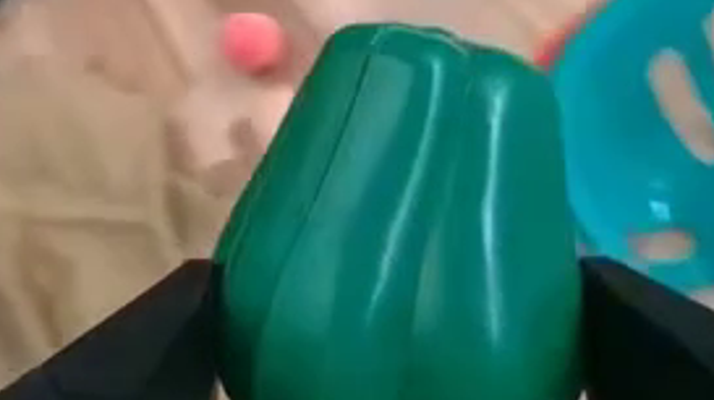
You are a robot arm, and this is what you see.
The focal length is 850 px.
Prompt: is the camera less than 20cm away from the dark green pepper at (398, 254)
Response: yes

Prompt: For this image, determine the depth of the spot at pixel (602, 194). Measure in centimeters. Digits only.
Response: 29.9

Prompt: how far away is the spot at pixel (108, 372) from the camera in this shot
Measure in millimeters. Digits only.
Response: 74

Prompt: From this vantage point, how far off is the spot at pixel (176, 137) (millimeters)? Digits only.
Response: 470

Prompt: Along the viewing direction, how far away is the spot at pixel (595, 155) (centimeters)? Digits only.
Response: 29.4

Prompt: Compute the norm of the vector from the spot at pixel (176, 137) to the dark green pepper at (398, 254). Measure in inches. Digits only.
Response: 15.4

